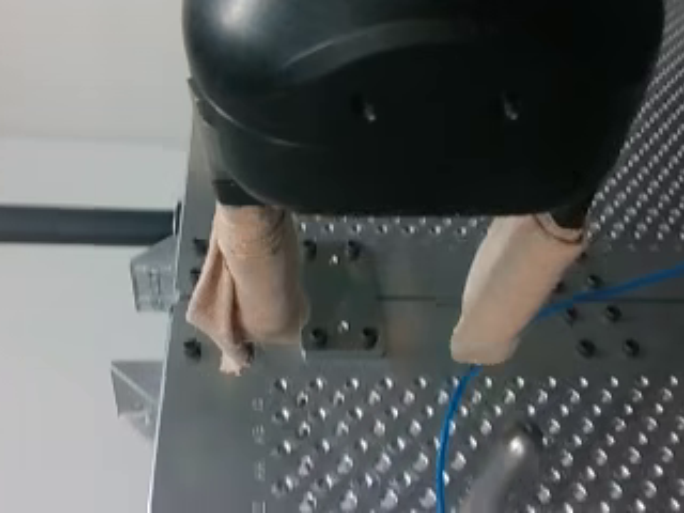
Q1. Estimate depth: pixel column 78, row 238. (in inches) Leave out the unit.
A1. 19.0

Q2. Determine the distance from the blurred post at column 499, row 475 to pixel column 593, row 336. (in inches) Leave out the unit.
A2. 10.6

Q3. Is the blurred post at column 499, row 475 in front of pixel column 204, row 358, as seen from the camera? Write 1 for yes and 0 for no.
A3. 1

